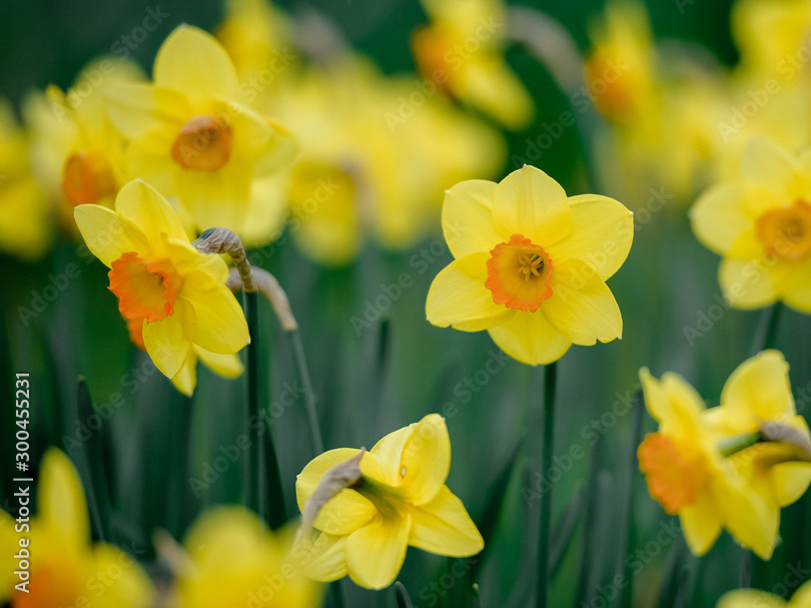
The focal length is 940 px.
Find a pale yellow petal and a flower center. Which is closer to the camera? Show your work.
Pale yellow petal: at (465, 296), depth ~ 37.7 cm
Flower center: at (672, 471), depth ~ 34.2 cm
Comparison: 34.2 < 37.7
Answer: flower center
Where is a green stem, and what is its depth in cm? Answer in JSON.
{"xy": [253, 405], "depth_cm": 39.0}
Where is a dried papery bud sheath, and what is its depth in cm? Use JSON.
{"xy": [329, 491], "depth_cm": 31.8}
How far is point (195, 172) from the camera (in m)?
0.44
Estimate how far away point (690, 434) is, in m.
0.34
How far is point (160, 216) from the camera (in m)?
0.36
